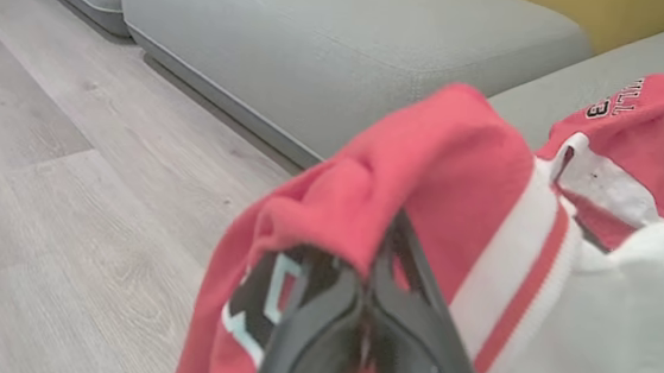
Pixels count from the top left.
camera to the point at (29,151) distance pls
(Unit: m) 1.28 m
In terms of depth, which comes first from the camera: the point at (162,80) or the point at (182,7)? the point at (182,7)
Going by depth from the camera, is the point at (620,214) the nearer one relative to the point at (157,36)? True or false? true
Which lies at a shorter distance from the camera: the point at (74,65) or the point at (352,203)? the point at (352,203)
